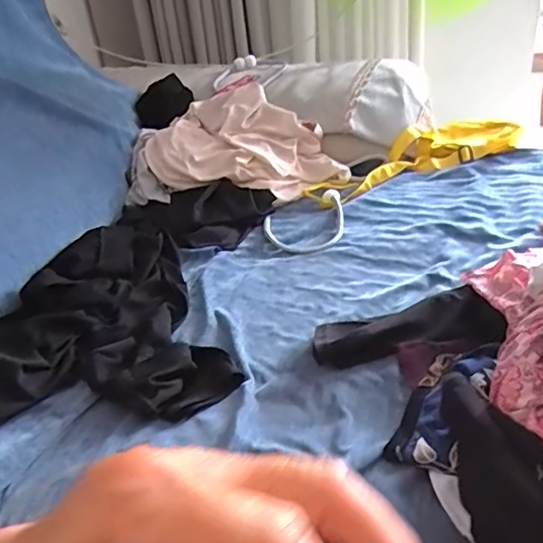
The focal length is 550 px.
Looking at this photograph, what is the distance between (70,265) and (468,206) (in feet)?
1.896

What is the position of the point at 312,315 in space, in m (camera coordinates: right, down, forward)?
(0.050, 0.054, 0.675)

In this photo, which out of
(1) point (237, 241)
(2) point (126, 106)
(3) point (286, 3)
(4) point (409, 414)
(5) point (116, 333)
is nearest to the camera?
(4) point (409, 414)

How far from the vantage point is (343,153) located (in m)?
1.006

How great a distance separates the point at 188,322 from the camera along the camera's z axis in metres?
0.684

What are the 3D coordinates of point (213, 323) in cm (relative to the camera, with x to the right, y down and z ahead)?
(-7.0, 6.3, 66.8)

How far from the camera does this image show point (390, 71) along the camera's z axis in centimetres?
105.0

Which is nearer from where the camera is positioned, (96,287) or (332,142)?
(96,287)

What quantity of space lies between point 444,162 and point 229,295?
462mm

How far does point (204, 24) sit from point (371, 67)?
0.750m

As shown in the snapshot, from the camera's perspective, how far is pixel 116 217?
0.904 m

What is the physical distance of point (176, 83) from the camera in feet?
3.592

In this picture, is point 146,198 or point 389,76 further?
point 389,76

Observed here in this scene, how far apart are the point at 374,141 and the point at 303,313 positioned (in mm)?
430

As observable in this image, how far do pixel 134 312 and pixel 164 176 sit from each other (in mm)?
333

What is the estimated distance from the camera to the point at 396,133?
38.08 inches

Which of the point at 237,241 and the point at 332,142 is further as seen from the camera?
the point at 332,142

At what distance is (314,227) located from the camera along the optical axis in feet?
2.776

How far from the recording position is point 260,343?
640mm

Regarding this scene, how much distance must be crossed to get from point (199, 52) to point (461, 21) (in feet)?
2.433

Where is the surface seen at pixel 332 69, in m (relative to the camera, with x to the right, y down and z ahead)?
(0.121, -0.398, 1.085)

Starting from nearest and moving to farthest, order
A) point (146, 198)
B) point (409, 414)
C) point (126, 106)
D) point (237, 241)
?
point (409, 414)
point (237, 241)
point (146, 198)
point (126, 106)

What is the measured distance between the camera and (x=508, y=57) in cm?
155.2
